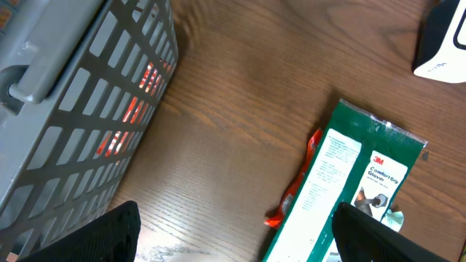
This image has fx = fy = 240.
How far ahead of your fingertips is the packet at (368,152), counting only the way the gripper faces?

213 mm

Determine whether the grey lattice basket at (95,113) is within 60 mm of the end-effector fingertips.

no

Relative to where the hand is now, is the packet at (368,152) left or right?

right

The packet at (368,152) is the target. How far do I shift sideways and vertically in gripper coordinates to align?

right 187 mm, down 100 mm

